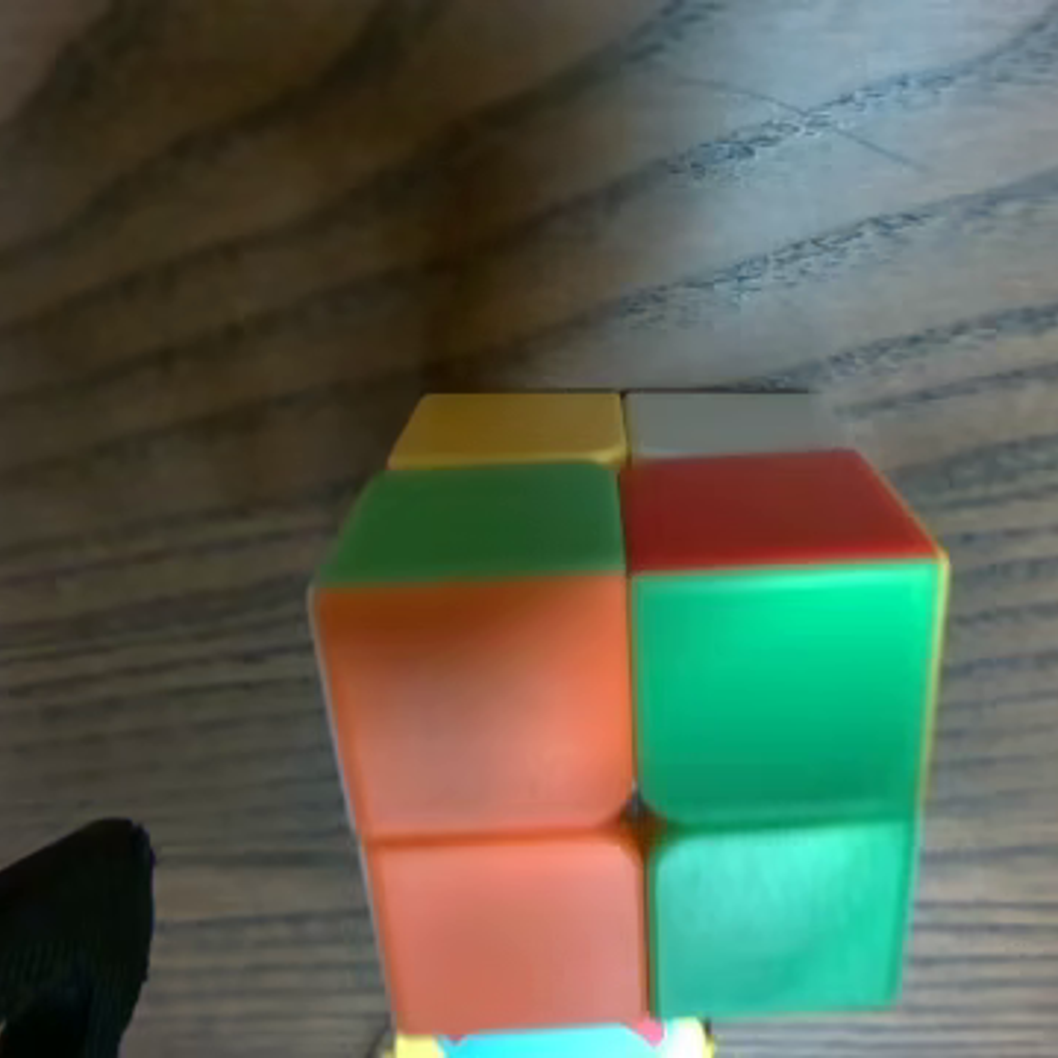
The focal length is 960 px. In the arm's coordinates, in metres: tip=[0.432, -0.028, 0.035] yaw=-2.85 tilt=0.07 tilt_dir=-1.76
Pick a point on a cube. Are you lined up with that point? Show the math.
Cube: pixel (512, 915)
Where the gripper would land: (612, 870)
Error right in the picture ≈ -0.009 m
Error up in the picture ≈ 0.004 m
Picture right, in the arm's axes = (cos(yaw), sin(yaw)) = (cos(-2.85), sin(-2.85)) = (-0.958, -0.287)
Picture up, in the arm's axes = (-sin(yaw), cos(yaw)) = (0.287, -0.958)
Move = error right · picture right + error up · picture up = -0.009 · (-0.958, -0.287) + 0.004 · (0.287, -0.958) = (0.010, -0.001) m
Goal = tip + move = (0.432, -0.028) + (0.010, -0.001) = (0.442, -0.029) m
Length of the move = √(0.010² + (-0.001)²) = 0.010 m
Lined up (within 0.02 m)? 0.010 < 0.02, so yes
